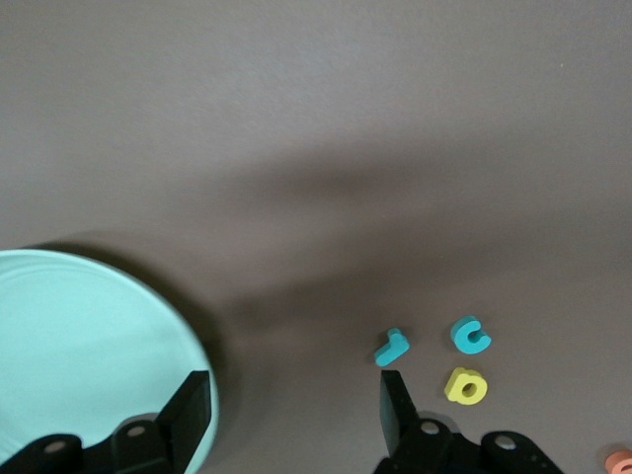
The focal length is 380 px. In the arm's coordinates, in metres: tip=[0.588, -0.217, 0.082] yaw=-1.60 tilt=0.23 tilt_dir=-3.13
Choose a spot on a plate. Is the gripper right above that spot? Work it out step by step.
Plate: pixel (97, 351)
Going straight down, the gripper lands at: (301, 294)
Gap right in the image: about -0.136 m
Gap up in the image: about -0.034 m
Image right, in the arm's axes = (cos(yaw), sin(yaw)) = (cos(-1.60), sin(-1.60)) = (-0.029, -1.000)
Image up, in the arm's axes = (-sin(yaw), cos(yaw)) = (1.000, -0.029)
Move = gap right * image right + gap up * image up = -0.136 * (-0.029, -1.000) + (-0.034) * (1.000, -0.029) = (-0.030, 0.137) m
New position = tip + move = (0.588, -0.217) + (-0.030, 0.137) = (0.558, -0.080) m
Length of the move = sqrt((-0.030)^2 + 0.137^2) = 0.140 m
Lined up (within 0.02 m)? 0.140 >= 0.02, so no
